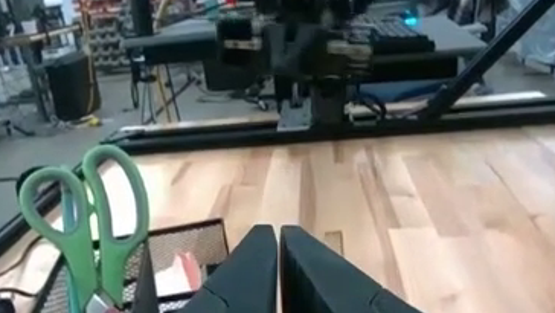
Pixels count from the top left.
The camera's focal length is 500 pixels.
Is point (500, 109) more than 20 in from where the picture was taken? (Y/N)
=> Y.
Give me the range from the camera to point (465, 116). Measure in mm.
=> Roughly 726 mm from the viewpoint.
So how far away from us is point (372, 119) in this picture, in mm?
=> Its depth is about 745 mm.
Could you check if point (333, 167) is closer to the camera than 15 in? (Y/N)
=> N.
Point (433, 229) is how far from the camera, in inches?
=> The camera is 19.3 in from point (433, 229).
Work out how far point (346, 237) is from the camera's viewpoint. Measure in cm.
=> 48.7 cm.
